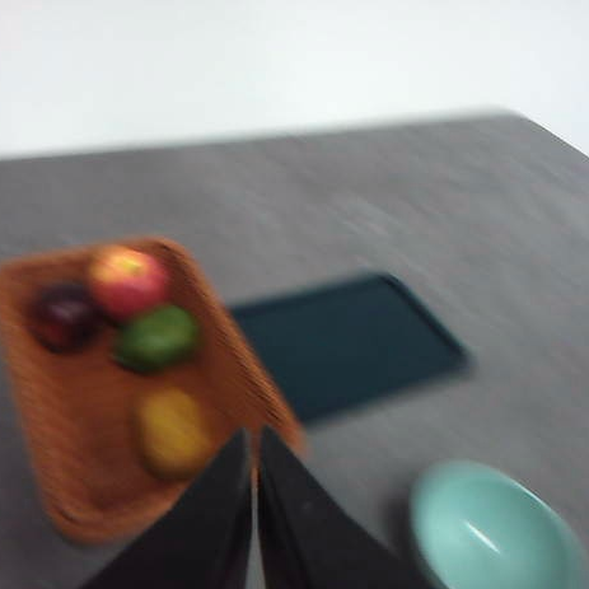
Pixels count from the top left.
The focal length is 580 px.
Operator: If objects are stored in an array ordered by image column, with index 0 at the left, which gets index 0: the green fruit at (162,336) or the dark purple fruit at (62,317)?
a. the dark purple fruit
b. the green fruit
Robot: a
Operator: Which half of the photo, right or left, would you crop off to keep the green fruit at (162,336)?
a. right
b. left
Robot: a
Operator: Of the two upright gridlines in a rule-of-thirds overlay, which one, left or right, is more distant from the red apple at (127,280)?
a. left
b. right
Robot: b
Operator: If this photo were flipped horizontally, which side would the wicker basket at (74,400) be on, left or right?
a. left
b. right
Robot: b
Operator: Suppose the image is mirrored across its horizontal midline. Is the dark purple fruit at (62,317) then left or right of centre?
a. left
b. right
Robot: a
